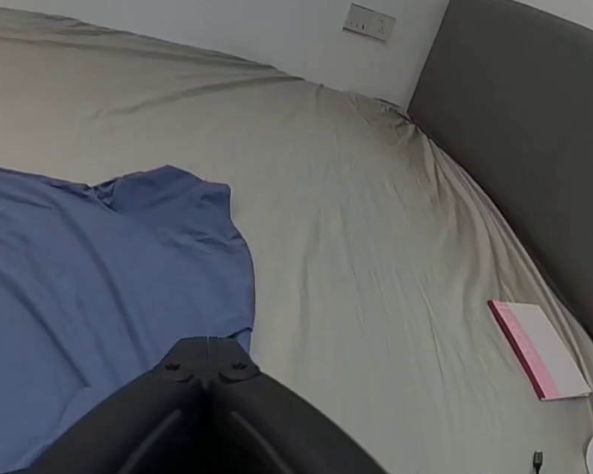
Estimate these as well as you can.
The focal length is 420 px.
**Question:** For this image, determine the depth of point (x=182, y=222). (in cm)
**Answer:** Maybe 57.9cm.

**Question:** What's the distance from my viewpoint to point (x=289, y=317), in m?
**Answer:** 0.526m or so.

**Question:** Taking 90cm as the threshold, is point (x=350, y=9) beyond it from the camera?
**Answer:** yes

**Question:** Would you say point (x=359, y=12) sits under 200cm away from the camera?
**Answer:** yes

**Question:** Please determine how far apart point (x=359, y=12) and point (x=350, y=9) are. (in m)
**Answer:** About 0.036m.

